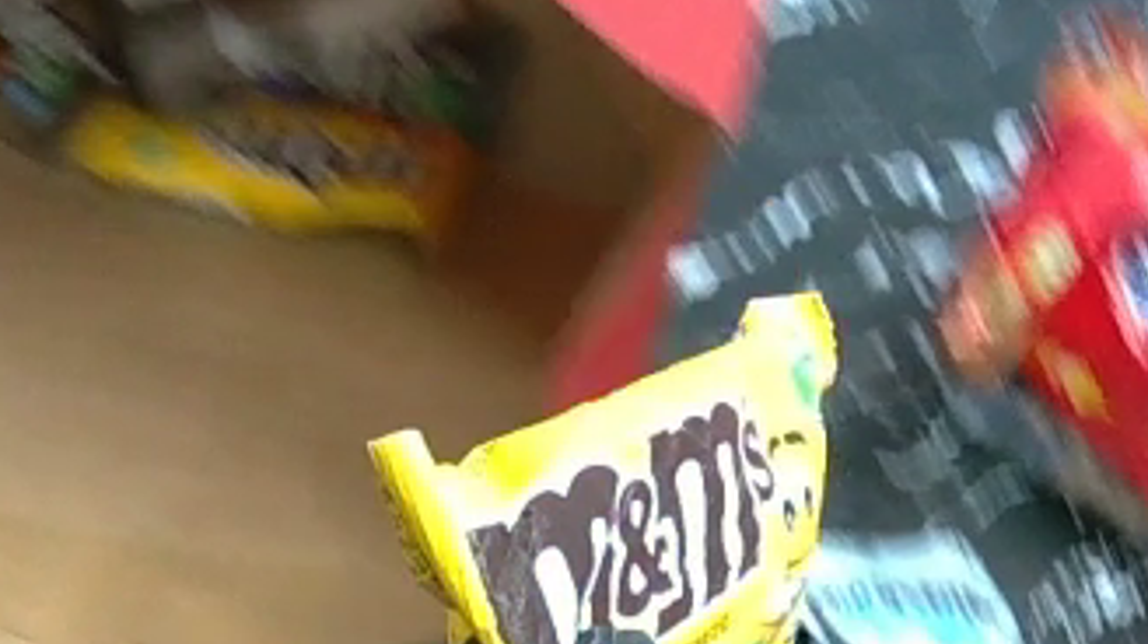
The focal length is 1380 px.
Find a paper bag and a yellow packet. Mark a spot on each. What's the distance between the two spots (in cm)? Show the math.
Paper bag: pixel (15, 414), depth ~ 38.4 cm
Yellow packet: pixel (271, 162), depth ~ 46.9 cm
Offset in the image plane ~ 10.4 cm
Depth offset = 46.9 - 38.4 = 8.5 cm
Total distance = sqrt(offset in the image plane**2 + depth offset**2) = sqrt(10.4**2 + 8.5**2) = 13.4 cm
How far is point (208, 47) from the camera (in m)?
0.467
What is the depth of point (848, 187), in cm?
56.7
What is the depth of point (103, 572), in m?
0.350
